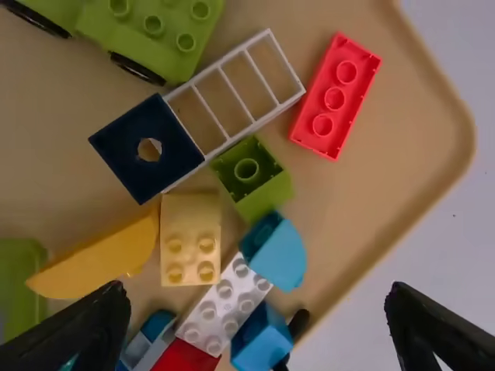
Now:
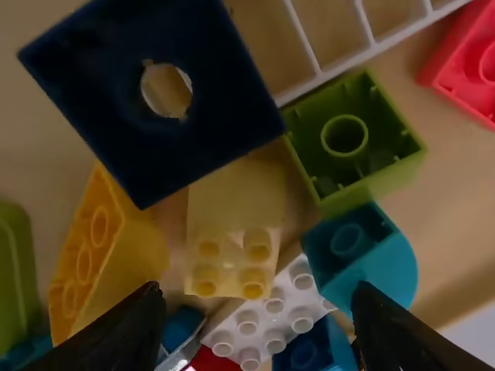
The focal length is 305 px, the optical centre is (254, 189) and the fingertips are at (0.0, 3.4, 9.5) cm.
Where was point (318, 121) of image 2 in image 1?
[232, 164]
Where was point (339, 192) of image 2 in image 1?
[245, 198]
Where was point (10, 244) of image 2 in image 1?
[35, 266]
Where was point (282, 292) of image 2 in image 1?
[230, 282]
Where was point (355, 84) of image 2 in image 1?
[250, 143]
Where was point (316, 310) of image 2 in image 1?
[256, 294]
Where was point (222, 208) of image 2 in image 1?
[183, 222]
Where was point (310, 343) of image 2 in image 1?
[256, 322]
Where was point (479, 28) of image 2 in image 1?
[307, 109]
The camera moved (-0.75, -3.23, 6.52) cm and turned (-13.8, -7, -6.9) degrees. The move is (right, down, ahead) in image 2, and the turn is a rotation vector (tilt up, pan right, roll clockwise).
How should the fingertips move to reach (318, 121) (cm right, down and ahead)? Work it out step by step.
In image 1: (232, 164)
Lens distortion: small
Corrected for the turn = (232, 164) rotated by (13.8, 7, 6.9) degrees = (277, 87)
Shift in x = 277 - 318 = -41 px
Pixels from centre = 277 - 254 = 23 px
Depth = (focal length * move right - pixels from centre * move ahead) / shift = (305 * (-0.75) - 23 * 6.52) / (-41) = (-228.75 - 149.96) / (-41) = -378.71 / (-41) = 9.2 cm
Right of the camera = (x - centre x) * depth / focal length = (318 - 254) * 9.2 / 305 = 1.9 cm
Down from the camera = (y - centre y) * depth / focal length = (121 - 189) * 9.2 / 305 = -2.1 cm
Offset = (right, down, depth) - fingertips = (1.9, -2.1, 9.2) - (0.0, 3.4, 9.5) = (1.9, -5.5, -0.3) cm
Between the fingers? no
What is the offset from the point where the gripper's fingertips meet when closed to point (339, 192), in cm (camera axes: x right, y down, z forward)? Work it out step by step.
In image 1: (245, 198)
Lens distortion: small
Corrected for the turn = (245, 198) rotated by (13.8, 7, 6.9) degrees = (286, 125)
Shift in y = 125 - 192 = -67 px
Pixels from centre = 125 - 189 = -64 px
Depth = (focal length * move down - pixels from centre * move ahead) / shift = (305 * (-3.23) - (-64) * 6.52) / (-67) = (-985.15 - (-417.28)) / (-67) = -567.87 / (-67) = 8.5 cm
Right of the camera = (x - centre x) * depth / focal length = (339 - 254) * 8.5 / 305 = 2.4 cm
Down from the camera = (y - centre y) * depth / focal length = (192 - 189) * 8.5 / 305 = 0.1 cm
Offset = (right, down, depth) - fingertips = (2.4, 0.1, 8.5) - (0.0, 3.4, 9.5) = (2.4, -3.3, -1.0) cm
Between the fingers? no
